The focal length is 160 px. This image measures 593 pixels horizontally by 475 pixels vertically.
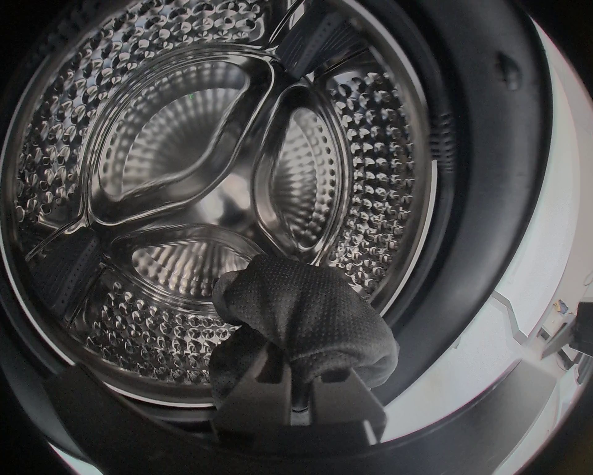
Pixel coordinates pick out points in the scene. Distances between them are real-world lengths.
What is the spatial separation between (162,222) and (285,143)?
241 millimetres

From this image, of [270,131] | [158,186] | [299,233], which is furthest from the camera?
[299,233]

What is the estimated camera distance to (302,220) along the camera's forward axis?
339 mm

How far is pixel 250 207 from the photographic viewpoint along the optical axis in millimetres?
251

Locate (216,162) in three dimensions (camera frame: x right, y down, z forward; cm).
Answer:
(-11.5, -10.8, 20.5)

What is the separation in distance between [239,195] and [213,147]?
8.2cm

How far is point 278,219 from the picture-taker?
0.970ft

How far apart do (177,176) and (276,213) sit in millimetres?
173

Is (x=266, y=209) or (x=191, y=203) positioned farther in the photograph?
(x=266, y=209)

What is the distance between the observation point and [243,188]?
0.774 ft

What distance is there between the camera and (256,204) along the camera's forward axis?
255 millimetres

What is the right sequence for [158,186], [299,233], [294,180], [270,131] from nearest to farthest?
[158,186]
[270,131]
[294,180]
[299,233]

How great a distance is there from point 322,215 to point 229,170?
8.75 inches

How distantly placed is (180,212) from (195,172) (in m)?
0.067

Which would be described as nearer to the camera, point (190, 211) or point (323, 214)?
point (190, 211)

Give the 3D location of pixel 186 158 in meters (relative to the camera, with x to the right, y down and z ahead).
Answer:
(-0.157, -0.112, 0.188)

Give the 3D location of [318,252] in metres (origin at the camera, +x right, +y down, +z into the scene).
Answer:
(0.055, 0.036, 0.385)

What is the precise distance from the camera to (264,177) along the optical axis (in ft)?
0.811

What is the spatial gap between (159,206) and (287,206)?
217 millimetres

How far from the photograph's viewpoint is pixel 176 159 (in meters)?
0.184

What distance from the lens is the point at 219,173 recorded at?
210 mm

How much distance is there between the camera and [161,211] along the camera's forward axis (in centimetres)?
20.4

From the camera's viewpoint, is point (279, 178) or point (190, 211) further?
point (279, 178)
